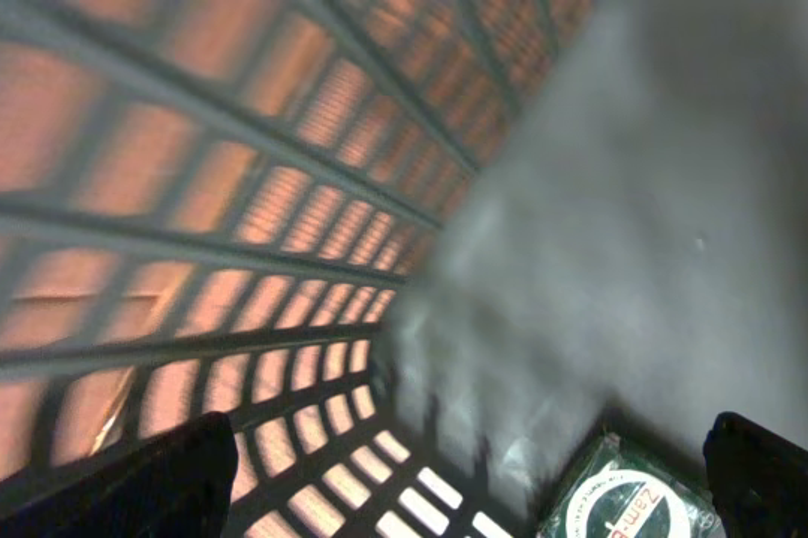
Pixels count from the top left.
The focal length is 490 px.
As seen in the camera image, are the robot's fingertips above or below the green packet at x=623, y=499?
The robot's fingertips appear above the green packet at x=623, y=499 in the camera image.

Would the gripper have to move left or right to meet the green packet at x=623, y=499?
Right for the green packet at x=623, y=499.

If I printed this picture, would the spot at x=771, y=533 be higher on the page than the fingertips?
No.

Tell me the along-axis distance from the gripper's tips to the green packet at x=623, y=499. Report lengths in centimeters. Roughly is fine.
Close to 9 cm.

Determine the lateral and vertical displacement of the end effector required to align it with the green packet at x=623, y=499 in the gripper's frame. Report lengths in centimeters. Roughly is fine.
Go 7 cm to the right and 13 cm down.

